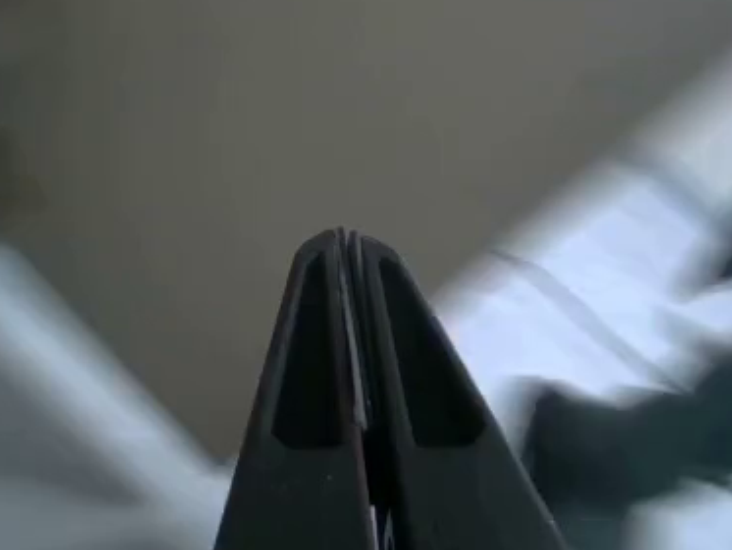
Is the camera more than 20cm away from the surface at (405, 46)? yes
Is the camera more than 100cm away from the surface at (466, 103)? no
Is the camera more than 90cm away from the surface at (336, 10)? no
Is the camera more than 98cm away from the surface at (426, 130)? no
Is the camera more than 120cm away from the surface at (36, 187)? no
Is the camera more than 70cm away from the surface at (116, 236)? no
